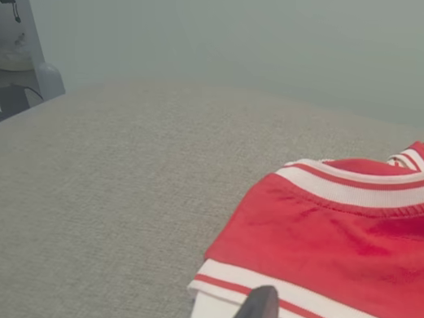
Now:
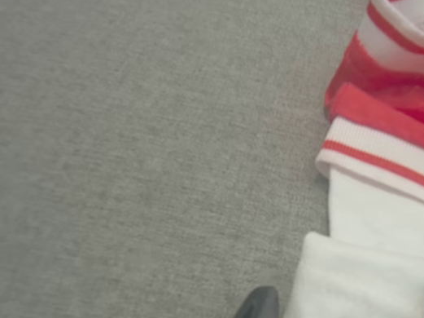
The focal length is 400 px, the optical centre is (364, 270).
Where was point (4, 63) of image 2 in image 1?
[138, 269]
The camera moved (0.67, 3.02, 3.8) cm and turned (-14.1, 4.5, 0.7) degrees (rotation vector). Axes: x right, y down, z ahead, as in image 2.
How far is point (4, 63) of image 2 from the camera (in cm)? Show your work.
Match in image 1: (138, 269)
Lens distortion: too large to triangulate
Depth by eye ≈ 13.5 cm
